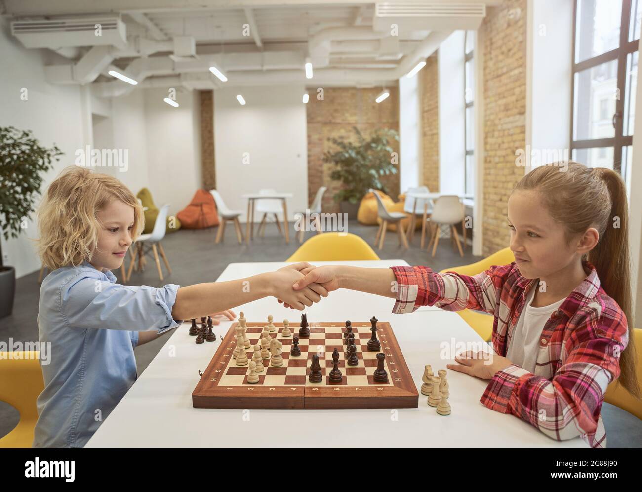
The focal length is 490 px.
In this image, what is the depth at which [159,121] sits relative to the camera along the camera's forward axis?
1191cm

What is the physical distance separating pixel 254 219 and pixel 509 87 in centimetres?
779

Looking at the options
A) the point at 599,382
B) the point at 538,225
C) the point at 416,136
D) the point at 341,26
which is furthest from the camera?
the point at 416,136

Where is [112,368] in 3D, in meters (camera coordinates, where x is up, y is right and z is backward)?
(-0.34, -0.57, -1.36)

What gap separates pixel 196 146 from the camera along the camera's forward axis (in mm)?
12375

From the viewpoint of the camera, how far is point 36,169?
4848 millimetres

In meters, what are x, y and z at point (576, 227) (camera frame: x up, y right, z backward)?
(0.04, 0.61, -1.18)

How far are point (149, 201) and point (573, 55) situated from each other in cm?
823

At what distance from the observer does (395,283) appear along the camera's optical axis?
4.91 feet

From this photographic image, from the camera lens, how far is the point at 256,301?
6.86 feet

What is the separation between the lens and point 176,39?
793 cm

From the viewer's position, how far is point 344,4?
632 cm

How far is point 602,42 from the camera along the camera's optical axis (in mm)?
4836

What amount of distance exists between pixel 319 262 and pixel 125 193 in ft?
5.10

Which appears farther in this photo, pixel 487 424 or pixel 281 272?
pixel 281 272

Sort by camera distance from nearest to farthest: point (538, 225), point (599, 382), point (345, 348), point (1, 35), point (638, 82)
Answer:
point (599, 382), point (538, 225), point (345, 348), point (638, 82), point (1, 35)

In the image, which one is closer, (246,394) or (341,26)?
(246,394)

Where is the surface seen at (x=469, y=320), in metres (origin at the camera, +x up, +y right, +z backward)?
(-0.40, 0.79, -2.63)

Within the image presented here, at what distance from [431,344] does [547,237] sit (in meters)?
0.51

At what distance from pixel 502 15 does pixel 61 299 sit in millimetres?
6304

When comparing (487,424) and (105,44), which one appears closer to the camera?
(487,424)

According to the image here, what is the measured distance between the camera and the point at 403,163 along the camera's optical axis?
1225 centimetres

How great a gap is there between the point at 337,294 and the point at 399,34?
7104mm
